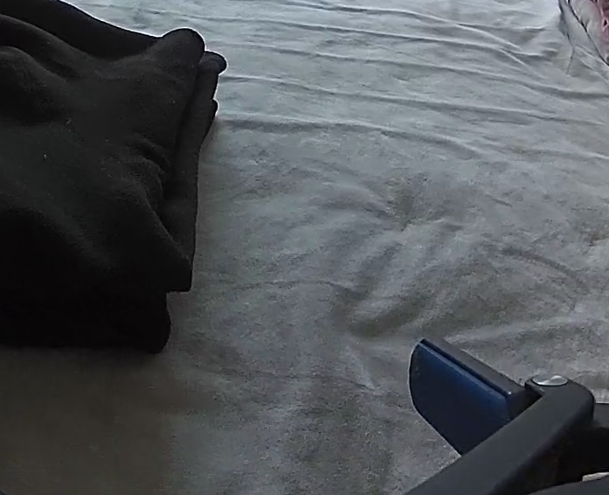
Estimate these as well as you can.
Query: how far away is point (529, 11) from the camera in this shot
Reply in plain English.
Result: Depth: 71.6 cm.
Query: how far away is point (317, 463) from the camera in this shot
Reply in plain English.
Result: Depth: 25.6 cm.
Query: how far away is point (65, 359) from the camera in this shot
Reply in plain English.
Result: Depth: 26.8 cm.
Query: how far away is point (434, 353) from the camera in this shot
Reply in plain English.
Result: Depth: 13.3 cm.
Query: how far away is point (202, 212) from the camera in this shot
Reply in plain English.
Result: Depth: 35.7 cm.
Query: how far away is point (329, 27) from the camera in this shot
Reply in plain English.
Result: Depth: 58.4 cm.
